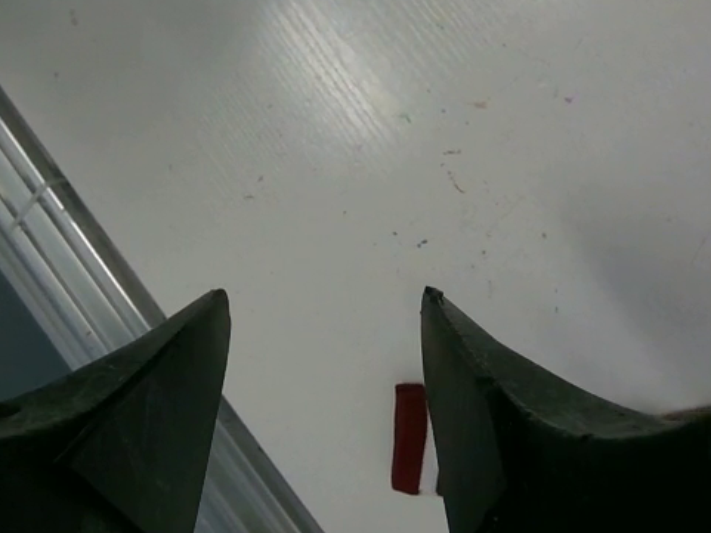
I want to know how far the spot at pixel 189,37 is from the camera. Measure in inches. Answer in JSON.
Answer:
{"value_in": 13.1}
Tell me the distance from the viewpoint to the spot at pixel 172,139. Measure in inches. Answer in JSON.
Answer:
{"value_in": 14.0}
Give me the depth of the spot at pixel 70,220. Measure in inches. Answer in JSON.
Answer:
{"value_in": 15.8}
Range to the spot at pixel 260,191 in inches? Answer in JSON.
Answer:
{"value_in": 13.6}
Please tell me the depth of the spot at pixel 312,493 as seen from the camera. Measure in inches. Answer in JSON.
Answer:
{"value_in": 15.7}
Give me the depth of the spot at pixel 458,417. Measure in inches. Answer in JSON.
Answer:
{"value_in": 3.9}
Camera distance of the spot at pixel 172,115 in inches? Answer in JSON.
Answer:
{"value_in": 13.8}
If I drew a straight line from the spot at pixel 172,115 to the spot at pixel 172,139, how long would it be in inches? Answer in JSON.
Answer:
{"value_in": 0.6}
